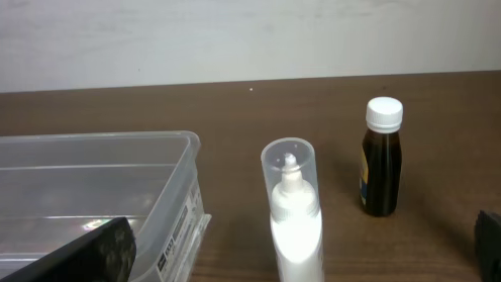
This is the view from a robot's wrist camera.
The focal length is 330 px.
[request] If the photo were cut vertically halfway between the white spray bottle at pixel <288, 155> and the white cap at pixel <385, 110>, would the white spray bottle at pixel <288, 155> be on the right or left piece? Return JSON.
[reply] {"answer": "left"}
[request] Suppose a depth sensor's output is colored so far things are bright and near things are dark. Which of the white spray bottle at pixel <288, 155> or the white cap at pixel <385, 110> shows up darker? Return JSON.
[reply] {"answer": "the white spray bottle"}
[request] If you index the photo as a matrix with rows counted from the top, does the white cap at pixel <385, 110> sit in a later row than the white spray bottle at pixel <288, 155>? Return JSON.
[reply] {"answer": "no"}
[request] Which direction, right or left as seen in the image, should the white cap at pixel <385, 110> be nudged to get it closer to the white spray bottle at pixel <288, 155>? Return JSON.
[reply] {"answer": "left"}
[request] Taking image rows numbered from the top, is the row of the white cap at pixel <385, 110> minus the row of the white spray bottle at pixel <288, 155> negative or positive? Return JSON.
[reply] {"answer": "negative"}
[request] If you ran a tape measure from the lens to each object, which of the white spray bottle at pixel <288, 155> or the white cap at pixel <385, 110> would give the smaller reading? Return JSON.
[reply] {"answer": "the white spray bottle"}
